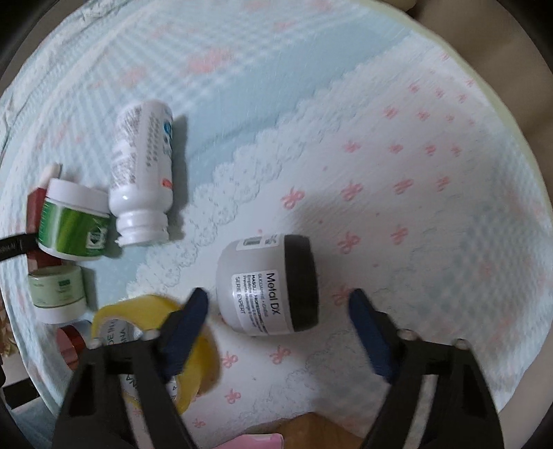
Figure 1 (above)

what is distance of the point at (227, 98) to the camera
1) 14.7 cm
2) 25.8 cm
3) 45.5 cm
1) 14.7 cm
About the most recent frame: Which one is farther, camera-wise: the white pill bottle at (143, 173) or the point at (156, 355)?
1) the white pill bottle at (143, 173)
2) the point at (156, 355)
1) the white pill bottle at (143, 173)
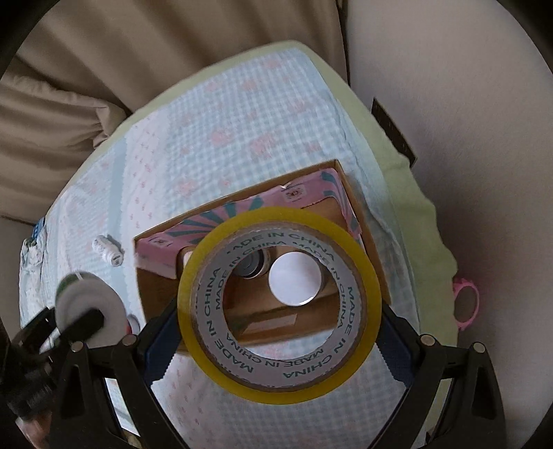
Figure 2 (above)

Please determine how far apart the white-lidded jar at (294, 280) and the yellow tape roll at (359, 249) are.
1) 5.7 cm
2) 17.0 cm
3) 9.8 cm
2) 17.0 cm
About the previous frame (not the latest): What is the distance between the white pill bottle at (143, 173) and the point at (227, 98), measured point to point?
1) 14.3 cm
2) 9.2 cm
2) 9.2 cm
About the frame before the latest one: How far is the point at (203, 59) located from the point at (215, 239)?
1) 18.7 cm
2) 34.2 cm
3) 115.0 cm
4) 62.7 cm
1) 18.7 cm
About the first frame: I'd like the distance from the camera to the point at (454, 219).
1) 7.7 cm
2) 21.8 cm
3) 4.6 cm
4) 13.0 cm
4) 13.0 cm
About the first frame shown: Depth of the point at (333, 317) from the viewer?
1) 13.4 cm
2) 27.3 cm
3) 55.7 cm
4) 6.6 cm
1) 13.4 cm
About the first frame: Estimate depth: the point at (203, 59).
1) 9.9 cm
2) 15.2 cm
2) 15.2 cm
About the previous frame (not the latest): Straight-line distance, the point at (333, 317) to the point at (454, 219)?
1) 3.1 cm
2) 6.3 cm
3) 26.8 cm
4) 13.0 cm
4) 13.0 cm
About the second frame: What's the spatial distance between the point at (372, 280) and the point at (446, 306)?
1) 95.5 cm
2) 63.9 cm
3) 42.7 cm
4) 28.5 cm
4) 28.5 cm
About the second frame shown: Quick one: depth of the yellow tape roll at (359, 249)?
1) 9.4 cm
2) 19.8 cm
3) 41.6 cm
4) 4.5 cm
1) 9.4 cm
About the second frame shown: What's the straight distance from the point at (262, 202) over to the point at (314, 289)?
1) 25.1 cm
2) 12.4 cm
2) 12.4 cm
